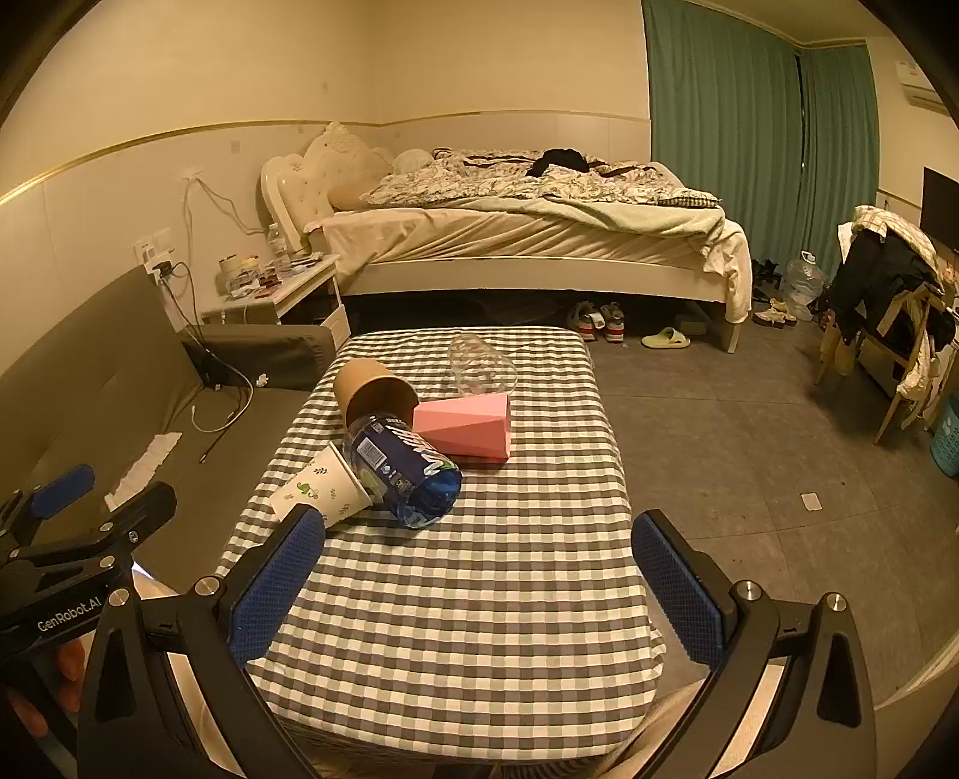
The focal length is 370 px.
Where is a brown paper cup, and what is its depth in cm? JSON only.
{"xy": [364, 385], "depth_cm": 36.5}
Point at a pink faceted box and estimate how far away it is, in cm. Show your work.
Location: (471, 425)
Endpoints: (413, 426), (509, 426)
Size in the image = 509 - 413 = 96 px
Real size: about 9.6 cm
Distance = focal length * real size / size in the image = 370 * 9.6 / 96 = 37.0 cm
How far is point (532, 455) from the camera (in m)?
0.384
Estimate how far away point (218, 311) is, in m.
1.032
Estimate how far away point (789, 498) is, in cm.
80.9
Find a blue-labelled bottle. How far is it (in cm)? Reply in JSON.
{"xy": [404, 474], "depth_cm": 29.2}
